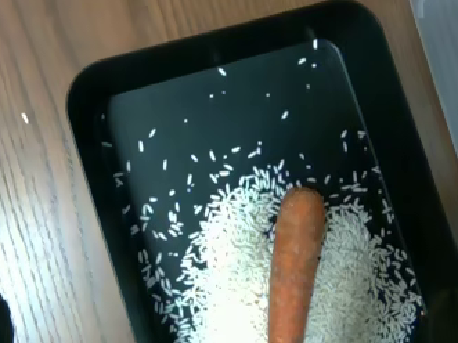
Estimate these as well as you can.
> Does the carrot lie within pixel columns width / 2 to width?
Yes
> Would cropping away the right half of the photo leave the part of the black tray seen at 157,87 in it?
Yes
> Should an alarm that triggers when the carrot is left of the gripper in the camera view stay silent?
Yes
